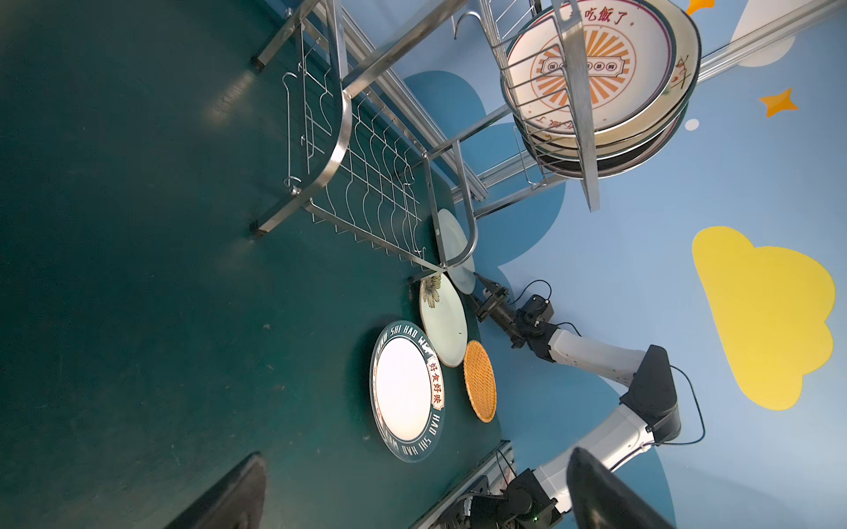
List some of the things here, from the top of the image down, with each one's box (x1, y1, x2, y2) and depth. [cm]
1. white plate with orange print: [507, 0, 676, 136], 33.6 cm
2. white plate with orange print: [526, 0, 701, 158], 31.2 cm
3. white oval plate: [419, 276, 468, 368], 64.1 cm
4. orange woven basket: [464, 341, 497, 423], 71.4 cm

